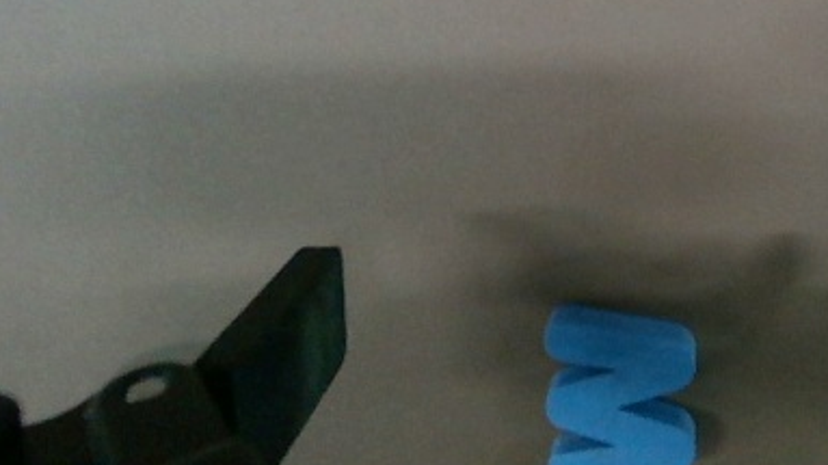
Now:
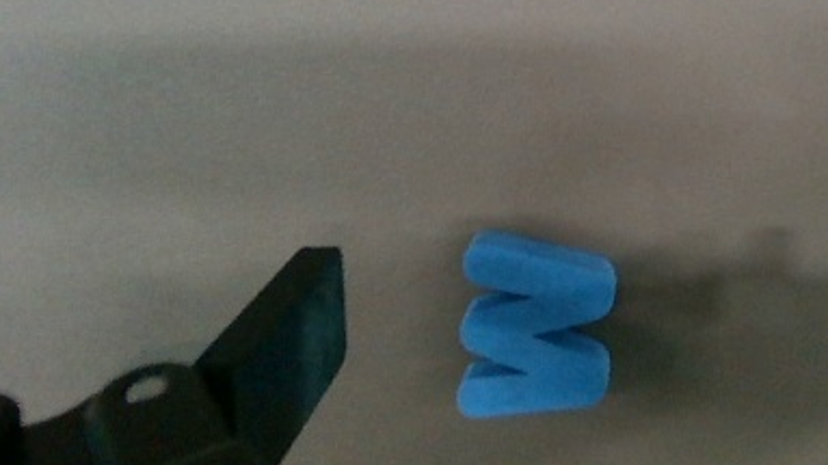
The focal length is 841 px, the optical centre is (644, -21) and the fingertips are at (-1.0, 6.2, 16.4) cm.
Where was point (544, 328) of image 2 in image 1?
[628, 400]
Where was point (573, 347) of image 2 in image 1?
[658, 417]
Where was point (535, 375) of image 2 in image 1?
[622, 447]
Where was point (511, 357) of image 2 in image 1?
[597, 431]
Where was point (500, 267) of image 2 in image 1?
[581, 342]
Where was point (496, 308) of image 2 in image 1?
[579, 382]
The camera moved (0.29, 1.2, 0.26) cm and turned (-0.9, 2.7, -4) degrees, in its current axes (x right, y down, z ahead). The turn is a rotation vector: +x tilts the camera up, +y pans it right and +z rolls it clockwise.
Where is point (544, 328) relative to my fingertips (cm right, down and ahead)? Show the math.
Same point in image 1: (628, 400)
Lens distortion: small
Without the rotation = (628, 400) rotated by (0.9, -2.7, 4) degrees = (560, 381)
Disparity in y = 381 - 328 = 53 px
Pixels from centre = 381 - (-21) = 402 px
Depth = (focal length · move down - pixels from centre · move ahead) / disparity = (841 · 1.2 - 402 · 0.26) / 53 = (1009.2 - 104.52) / 53 = 904.68 / 53 = 17.1 cm
Right of the camera = (x - centre x) · depth / focal length = (544 - 644) · 17.1 / 841 = -2.0 cm
Down from the camera = (y - centre y) · depth / focal length = (328 - (-21)) · 17.1 / 841 = 7.1 cm
Offset = (right, down, depth) - fingertips = (-2.0, 7.1, 17.1) - (-1.0, 6.2, 16.4) = (-1.0, 0.9, 0.7) cm
Would closing now pinch that exact spot? maybe
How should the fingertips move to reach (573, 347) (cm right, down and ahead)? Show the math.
Same point in image 1: (658, 417)
Lens distortion: small
Without the rotation = (658, 417) rotated by (0.9, -2.7, 4) degrees = (589, 399)
Disparity in y = 399 - 347 = 52 px
Pixels from centre = 399 - (-21) = 420 px
Depth = (focal length · move down - pixels from centre · move ahead) / disparity = (841 · 1.2 - 420 · 0.26) / 52 = (1009.2 - 109.2) / 52 = 900 / 52 = 17.3 cm
Right of the camera = (x - centre x) · depth / focal length = (573 - 644) · 17.3 / 841 = -1.5 cm
Down from the camera = (y - centre y) · depth / focal length = (347 - (-21)) · 17.3 / 841 = 7.6 cm
Offset = (right, down, depth) - fingertips = (-1.5, 7.6, 17.3) - (-1.0, 6.2, 16.4) = (-0.5, 1.4, 0.9) cm
Would closing now pinch that exact spot? maybe
